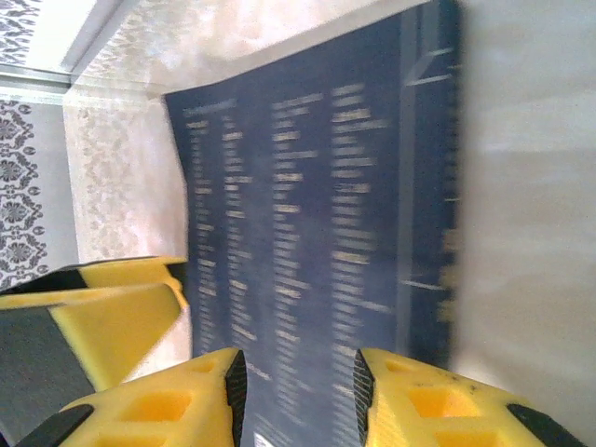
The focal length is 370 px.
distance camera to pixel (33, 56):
0.455 m
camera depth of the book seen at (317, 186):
0.124 m
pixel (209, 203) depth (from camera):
0.175 m
